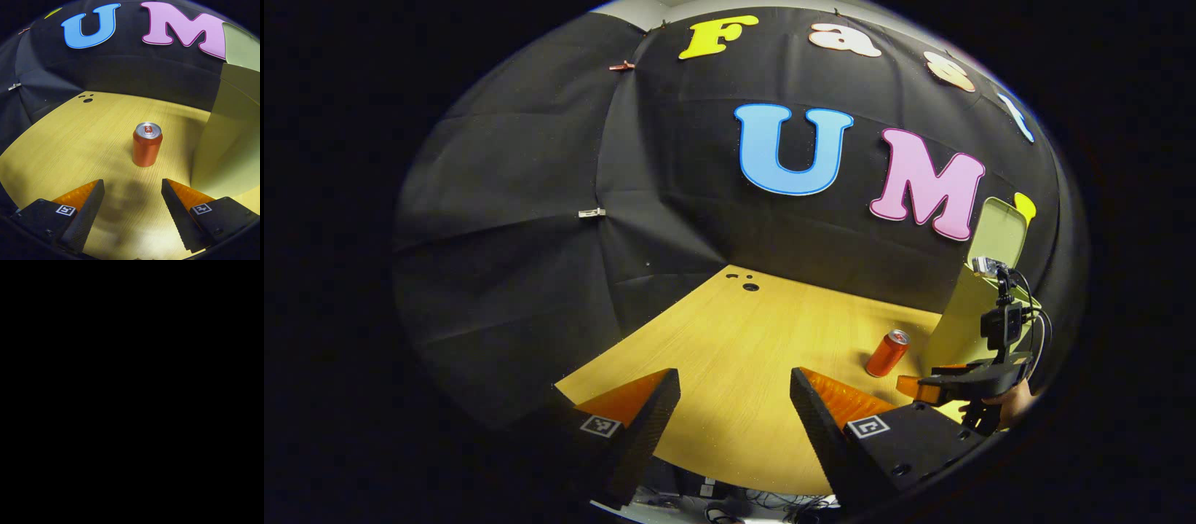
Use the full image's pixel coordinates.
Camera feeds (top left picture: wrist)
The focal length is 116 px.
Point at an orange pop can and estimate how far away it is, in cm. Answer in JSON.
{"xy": [147, 144], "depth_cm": 22.8}
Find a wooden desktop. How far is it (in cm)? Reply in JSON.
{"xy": [73, 151], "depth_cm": 32.2}
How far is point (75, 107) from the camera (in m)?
0.525
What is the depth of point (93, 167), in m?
0.285
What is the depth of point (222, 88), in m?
0.159
